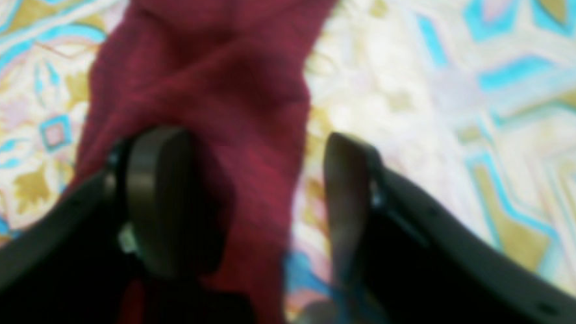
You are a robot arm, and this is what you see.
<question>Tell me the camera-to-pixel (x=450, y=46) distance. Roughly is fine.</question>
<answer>12 centimetres</answer>
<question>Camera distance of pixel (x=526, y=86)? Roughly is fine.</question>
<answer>11 centimetres</answer>
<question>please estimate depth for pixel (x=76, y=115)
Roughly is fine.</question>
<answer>12 centimetres</answer>
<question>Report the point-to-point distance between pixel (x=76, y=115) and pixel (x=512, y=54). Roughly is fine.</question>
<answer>15 centimetres</answer>
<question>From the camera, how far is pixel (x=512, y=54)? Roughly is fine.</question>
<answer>12 centimetres</answer>
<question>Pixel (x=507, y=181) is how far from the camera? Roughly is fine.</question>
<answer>11 centimetres</answer>
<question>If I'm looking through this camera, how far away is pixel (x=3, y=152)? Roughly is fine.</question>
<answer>12 centimetres</answer>
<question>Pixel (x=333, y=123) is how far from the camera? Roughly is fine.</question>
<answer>11 centimetres</answer>
